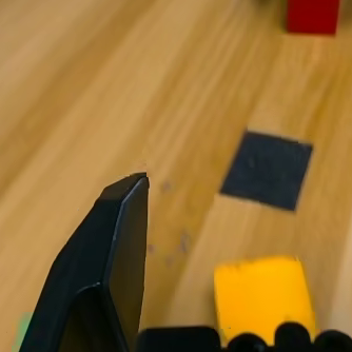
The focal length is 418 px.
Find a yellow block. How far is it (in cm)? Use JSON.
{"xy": [264, 295], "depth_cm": 18.1}
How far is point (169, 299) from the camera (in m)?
0.225
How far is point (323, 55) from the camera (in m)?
0.331
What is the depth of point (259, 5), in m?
0.377
